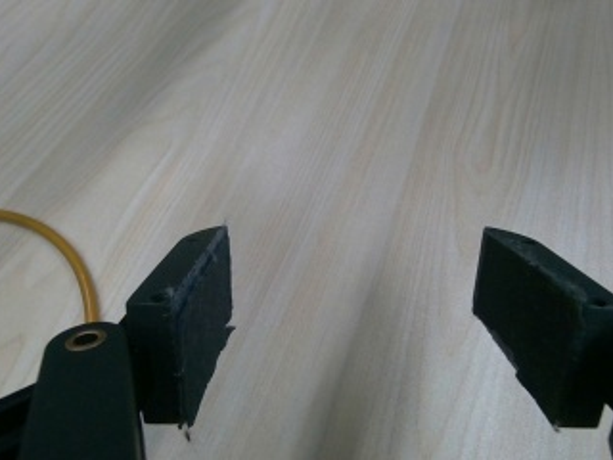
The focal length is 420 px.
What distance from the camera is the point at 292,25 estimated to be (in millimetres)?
275

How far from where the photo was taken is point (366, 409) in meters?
0.157

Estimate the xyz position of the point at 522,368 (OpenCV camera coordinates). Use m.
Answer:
(0.044, 0.028, 0.083)

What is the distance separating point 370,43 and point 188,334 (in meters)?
0.241

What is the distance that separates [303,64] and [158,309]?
0.220m

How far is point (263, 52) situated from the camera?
26.3cm

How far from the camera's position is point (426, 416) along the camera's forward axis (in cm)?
15.5

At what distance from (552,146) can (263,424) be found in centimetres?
19.7

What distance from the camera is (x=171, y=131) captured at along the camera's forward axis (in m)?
0.233

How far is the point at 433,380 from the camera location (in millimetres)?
161

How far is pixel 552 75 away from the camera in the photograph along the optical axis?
24.2 cm

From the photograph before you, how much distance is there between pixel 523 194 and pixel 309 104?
0.124 meters

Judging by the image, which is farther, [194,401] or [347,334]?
[347,334]

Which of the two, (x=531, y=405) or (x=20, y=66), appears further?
(x=20, y=66)

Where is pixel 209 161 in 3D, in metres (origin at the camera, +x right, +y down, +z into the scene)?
(-0.051, -0.036, 0.220)

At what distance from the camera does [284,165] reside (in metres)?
0.217

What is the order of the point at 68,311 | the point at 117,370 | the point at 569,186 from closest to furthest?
the point at 117,370, the point at 68,311, the point at 569,186

